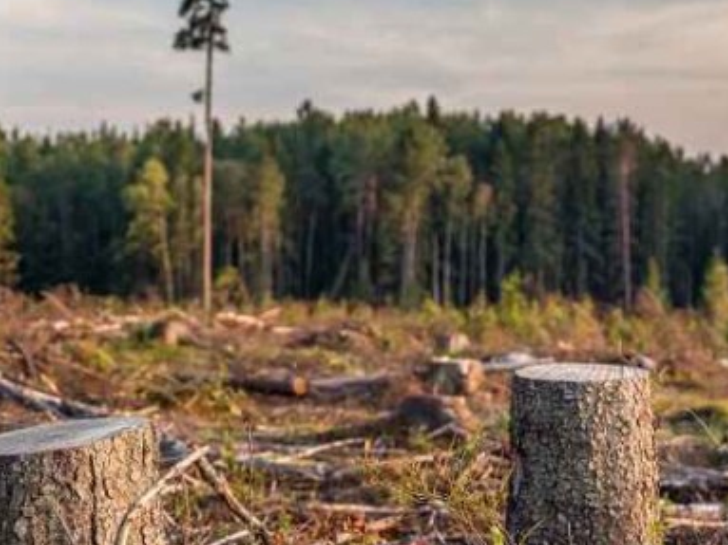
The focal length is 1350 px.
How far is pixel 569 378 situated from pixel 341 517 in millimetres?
2472

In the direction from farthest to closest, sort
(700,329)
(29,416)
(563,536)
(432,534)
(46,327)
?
(700,329), (46,327), (29,416), (432,534), (563,536)

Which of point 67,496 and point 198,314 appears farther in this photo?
point 198,314

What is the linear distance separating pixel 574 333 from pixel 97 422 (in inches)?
766

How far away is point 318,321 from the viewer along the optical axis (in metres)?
25.0

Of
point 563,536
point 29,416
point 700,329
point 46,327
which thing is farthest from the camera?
point 700,329

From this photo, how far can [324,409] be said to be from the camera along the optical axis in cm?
1420

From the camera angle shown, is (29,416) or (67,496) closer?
(67,496)

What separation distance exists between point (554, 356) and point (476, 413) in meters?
5.85

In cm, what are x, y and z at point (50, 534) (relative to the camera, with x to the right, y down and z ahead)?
(-98, 82, 416)

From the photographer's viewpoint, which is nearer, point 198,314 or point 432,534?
point 432,534

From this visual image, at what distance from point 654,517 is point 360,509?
8.74 ft

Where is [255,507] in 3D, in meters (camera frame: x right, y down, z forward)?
(-0.62, 1.36, 7.70)

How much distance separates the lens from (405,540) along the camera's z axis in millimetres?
7604

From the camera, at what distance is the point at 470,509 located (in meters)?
6.15

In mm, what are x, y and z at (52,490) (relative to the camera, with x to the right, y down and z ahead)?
(-981, 689, 4170)

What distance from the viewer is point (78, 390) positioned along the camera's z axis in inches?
513

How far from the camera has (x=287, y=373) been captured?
50.1 ft

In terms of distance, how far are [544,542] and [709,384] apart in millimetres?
12942

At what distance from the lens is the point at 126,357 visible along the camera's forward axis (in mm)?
16637

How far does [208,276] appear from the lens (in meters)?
32.1

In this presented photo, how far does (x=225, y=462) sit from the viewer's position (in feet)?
29.0

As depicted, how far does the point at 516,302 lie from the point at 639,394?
20.3 metres
